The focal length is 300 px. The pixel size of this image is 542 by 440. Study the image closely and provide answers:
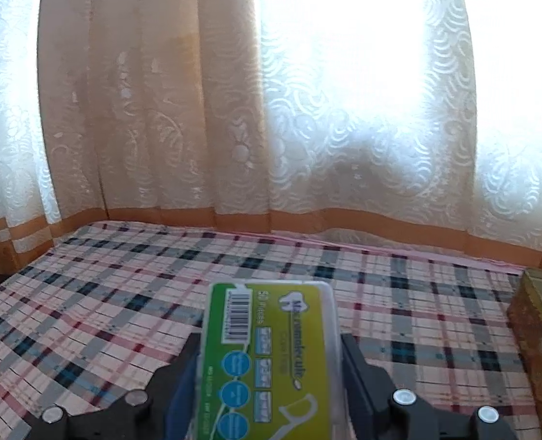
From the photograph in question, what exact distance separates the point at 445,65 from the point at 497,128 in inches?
3.95

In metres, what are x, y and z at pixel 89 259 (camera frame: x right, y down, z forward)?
(-0.260, 0.047, 0.366)

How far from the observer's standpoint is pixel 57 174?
449 mm

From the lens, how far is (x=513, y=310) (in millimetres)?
219

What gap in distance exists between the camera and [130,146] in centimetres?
42.3

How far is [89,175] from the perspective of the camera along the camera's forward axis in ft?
1.53

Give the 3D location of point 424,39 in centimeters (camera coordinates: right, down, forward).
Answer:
(17.3, -21.6, 26.2)

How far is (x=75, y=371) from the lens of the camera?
178 millimetres

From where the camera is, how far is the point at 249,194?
0.40m

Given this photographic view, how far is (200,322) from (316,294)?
16.6 cm

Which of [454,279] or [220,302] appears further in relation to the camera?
[454,279]

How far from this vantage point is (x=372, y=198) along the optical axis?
39.0cm

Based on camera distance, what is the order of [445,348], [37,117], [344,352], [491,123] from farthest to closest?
[37,117]
[491,123]
[445,348]
[344,352]

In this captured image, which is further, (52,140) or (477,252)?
(52,140)

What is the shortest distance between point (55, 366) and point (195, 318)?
14.0cm

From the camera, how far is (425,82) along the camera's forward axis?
285 millimetres

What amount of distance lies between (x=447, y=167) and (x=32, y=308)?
1.714 ft

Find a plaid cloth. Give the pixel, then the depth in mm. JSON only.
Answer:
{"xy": [109, 302], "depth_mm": 271}
